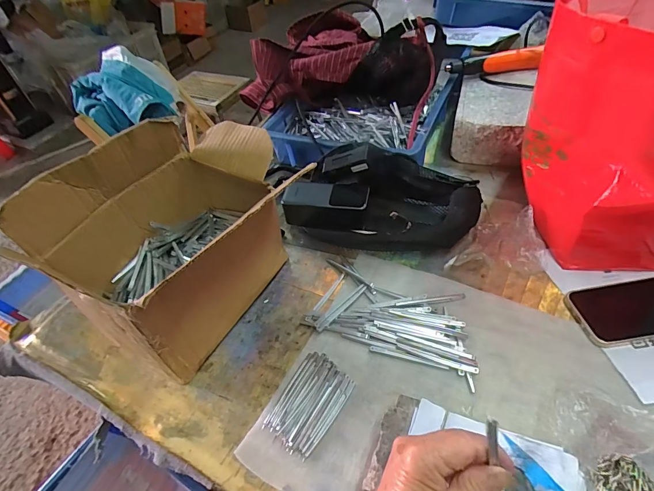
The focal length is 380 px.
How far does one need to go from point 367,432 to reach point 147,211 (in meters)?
0.369

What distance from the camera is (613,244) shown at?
1.468 feet

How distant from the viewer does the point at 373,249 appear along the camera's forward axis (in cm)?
54.4

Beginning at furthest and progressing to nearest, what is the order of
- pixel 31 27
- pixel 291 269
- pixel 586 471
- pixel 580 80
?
pixel 31 27
pixel 291 269
pixel 580 80
pixel 586 471

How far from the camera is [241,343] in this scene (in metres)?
0.470

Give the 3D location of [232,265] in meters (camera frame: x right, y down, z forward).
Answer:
(-0.104, 0.022, 0.415)

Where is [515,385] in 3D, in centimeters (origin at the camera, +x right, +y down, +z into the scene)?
(19.8, 14.7, 39.5)

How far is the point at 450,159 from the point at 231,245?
0.435 metres

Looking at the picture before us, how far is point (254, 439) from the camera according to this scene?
1.258ft

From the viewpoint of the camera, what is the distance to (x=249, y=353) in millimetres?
459

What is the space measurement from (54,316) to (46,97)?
142.5cm

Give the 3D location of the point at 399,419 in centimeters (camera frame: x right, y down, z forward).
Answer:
(6.8, 16.2, 34.9)

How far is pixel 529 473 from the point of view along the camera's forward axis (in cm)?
29.9

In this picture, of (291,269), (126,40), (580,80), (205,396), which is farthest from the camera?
(126,40)

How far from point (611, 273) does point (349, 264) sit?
33.0 centimetres

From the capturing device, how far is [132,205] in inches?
18.12

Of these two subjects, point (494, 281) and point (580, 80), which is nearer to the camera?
point (580, 80)

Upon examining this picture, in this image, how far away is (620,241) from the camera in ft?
1.451

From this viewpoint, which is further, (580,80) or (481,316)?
(481,316)

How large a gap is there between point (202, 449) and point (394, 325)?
0.243m

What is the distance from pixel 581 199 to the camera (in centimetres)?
44.7

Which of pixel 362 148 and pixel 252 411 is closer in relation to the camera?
pixel 252 411

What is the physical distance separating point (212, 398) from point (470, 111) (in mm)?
567
